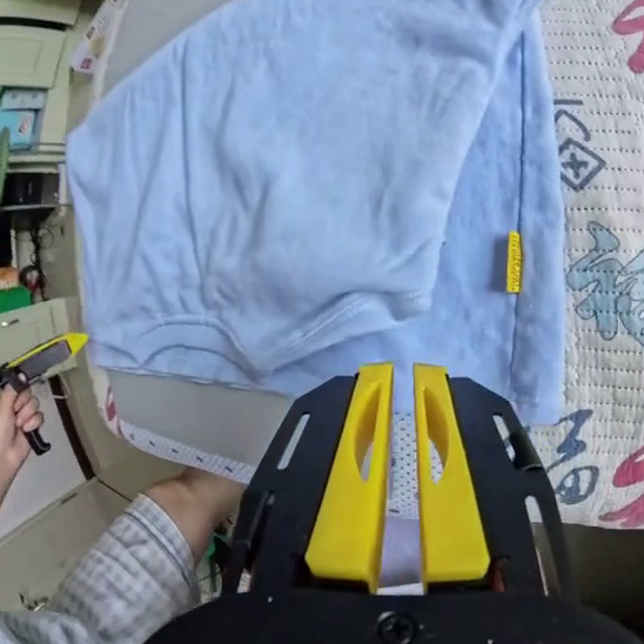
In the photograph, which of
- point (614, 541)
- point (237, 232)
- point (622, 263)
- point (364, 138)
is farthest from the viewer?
point (614, 541)

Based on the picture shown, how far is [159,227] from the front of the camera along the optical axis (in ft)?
1.357

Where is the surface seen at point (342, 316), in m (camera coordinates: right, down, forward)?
(0.018, -0.005, 0.293)

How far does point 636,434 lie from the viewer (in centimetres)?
19.0

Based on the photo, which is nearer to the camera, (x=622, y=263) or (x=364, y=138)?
(x=622, y=263)

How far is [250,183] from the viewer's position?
33.0 cm

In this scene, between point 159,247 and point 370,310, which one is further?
point 159,247

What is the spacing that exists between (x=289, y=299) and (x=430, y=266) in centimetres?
13.8

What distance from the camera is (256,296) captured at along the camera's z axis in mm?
346

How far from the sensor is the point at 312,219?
0.300 metres

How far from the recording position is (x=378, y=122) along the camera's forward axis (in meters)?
0.257

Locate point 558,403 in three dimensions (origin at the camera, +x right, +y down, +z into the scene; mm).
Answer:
(194, 63, 220)

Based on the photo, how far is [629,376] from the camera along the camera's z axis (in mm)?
192

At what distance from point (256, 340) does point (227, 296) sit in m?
0.060

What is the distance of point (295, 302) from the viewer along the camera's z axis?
322mm

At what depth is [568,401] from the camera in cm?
22.7

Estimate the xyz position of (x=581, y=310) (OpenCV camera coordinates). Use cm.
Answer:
(20.6, -1.7, 21.3)

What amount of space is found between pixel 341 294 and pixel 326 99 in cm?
18.3

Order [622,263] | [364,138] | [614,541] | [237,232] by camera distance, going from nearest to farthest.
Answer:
1. [622,263]
2. [364,138]
3. [237,232]
4. [614,541]

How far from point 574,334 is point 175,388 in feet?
1.588

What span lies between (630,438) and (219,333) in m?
0.443

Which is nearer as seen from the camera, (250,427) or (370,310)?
(370,310)
